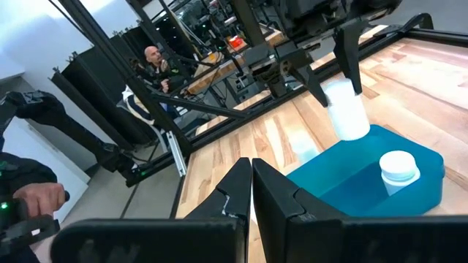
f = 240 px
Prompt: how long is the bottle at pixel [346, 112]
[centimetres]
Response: 7.7 centimetres.

